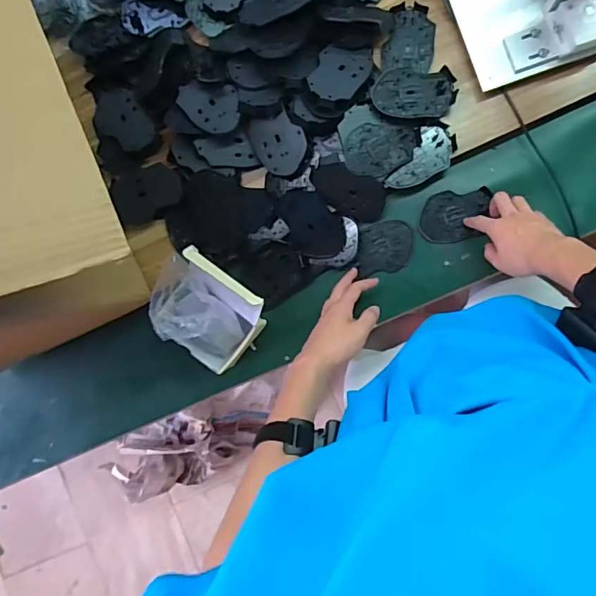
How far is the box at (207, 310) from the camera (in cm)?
66.3
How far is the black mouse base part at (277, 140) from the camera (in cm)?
68.6
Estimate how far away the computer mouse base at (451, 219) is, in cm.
71.1
